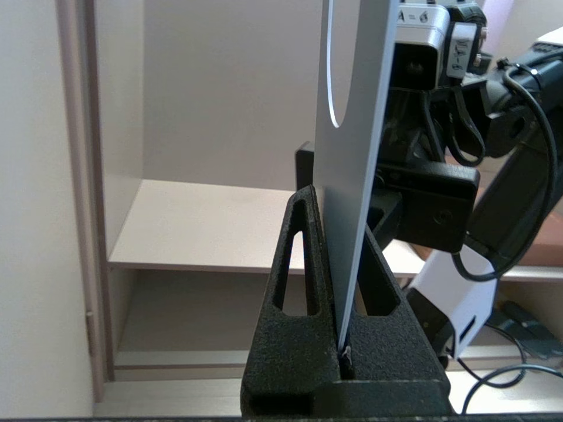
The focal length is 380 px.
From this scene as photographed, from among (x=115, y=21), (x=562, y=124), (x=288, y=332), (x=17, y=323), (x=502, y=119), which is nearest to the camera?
(x=288, y=332)

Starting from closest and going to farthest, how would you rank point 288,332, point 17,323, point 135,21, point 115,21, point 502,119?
point 288,332 < point 502,119 < point 17,323 < point 115,21 < point 135,21

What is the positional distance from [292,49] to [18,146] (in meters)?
0.92

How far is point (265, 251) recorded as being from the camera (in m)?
1.06

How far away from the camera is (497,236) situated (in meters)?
0.43

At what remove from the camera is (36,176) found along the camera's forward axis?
0.55m

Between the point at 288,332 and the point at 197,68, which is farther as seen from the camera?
the point at 197,68

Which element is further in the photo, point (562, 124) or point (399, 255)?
point (399, 255)

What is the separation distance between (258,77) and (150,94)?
1.124 ft

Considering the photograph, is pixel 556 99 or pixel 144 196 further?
pixel 144 196

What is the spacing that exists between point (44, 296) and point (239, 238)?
56.5 centimetres

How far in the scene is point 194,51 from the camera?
3.840 ft

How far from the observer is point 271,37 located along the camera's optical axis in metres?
1.18

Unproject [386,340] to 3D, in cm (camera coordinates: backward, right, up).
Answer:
(-7.6, 2.1, -2.6)

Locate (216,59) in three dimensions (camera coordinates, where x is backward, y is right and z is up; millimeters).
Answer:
(-1188, -199, 469)

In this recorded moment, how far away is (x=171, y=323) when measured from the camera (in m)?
1.19

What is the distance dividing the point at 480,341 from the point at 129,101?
133.1 centimetres

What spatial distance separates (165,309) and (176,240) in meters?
0.33

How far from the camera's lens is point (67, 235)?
0.70 meters

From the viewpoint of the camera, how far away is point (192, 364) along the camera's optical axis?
3.543 ft

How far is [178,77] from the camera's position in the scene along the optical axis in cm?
119.4

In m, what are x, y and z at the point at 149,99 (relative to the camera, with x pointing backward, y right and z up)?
(-1.209, -0.413, 0.352)

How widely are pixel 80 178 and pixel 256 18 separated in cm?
74.0
